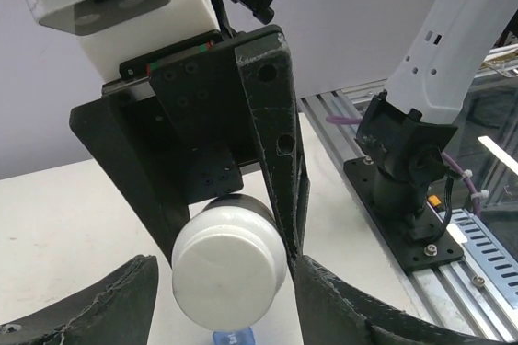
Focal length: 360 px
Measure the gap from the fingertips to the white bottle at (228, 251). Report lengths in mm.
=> 19 millimetres
